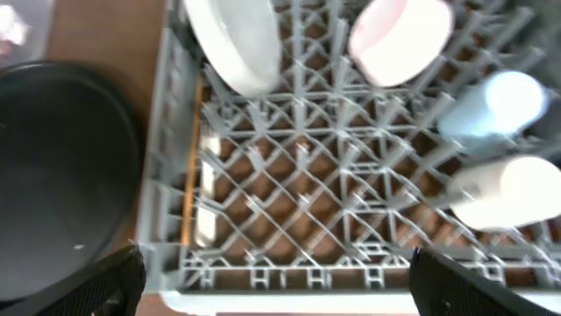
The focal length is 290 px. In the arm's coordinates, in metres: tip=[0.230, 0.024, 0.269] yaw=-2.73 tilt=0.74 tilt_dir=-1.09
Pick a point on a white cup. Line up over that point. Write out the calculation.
White cup: pixel (504, 193)
Where the gripper would land: (293, 253)
Error right in the picture ≈ 0.203 m
Error up in the picture ≈ 0.055 m
Picture right, in the arm's axes = (cos(yaw), sin(yaw)) = (cos(-2.73), sin(-2.73)) = (-0.916, -0.400)
Picture up, in the arm's axes = (-sin(yaw), cos(yaw)) = (0.400, -0.916)
Move = error right × picture right + error up × picture up = 0.203 × (-0.916, -0.400) + 0.055 × (0.400, -0.916) = (-0.164, -0.132) m
New position = tip + move = (0.230, 0.024) + (-0.164, -0.132) = (0.066, -0.108) m
Length of the move = √((-0.164)² + (-0.132)²) = 0.211 m
Lined up already (within 0.02 m)? 0.211 ≥ 0.02, so no
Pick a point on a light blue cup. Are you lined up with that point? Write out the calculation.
Light blue cup: pixel (504, 101)
Where the gripper would land: (293, 253)
Error right in the picture ≈ 0.217 m
Error up in the picture ≈ 0.147 m
Picture right, in the arm's axes = (cos(yaw), sin(yaw)) = (cos(-2.73), sin(-2.73)) = (-0.916, -0.400)
Picture up, in the arm's axes = (-sin(yaw), cos(yaw)) = (0.400, -0.916)
Move = error right × picture right + error up × picture up = 0.217 × (-0.916, -0.400) + 0.147 × (0.400, -0.916) = (-0.140, -0.221) m
New position = tip + move = (0.230, 0.024) + (-0.140, -0.221) = (0.090, -0.197) m
Length of the move = √((-0.140)² + (-0.221)²) = 0.262 m
Lined up (within 0.02 m)? 0.262 ≥ 0.02, so no
